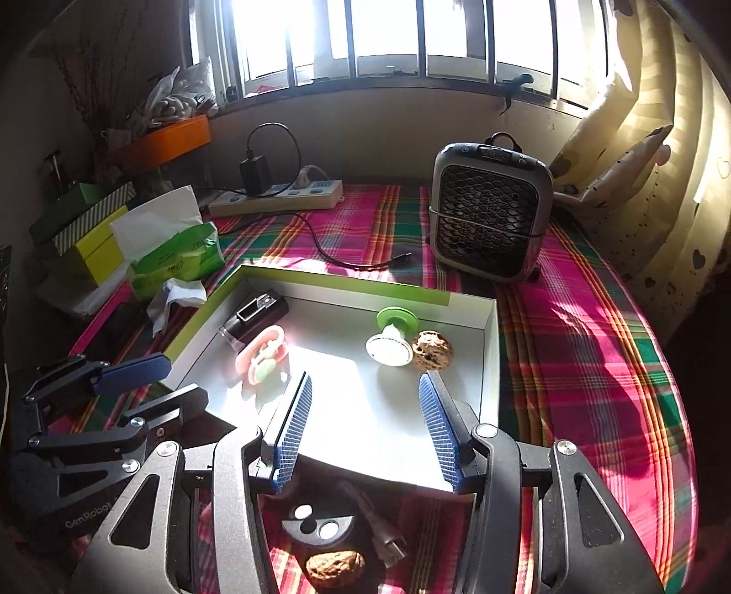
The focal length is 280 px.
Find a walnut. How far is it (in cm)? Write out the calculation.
Pixel: (432, 351)
Opposite edges: (413, 351), (452, 349)
Size in the image = sqrt((452 - 413)^2 + (351 - 349)^2) = 39 px
Physical size ≈ 2.7 cm
Distance = focal length * physical size / size in the image = 280 * 2.7 / 39 = 19.4 cm
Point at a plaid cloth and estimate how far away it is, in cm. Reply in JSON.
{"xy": [585, 372], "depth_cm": 18.4}
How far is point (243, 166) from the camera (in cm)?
42.0
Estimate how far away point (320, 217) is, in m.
0.407
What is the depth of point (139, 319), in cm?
26.9
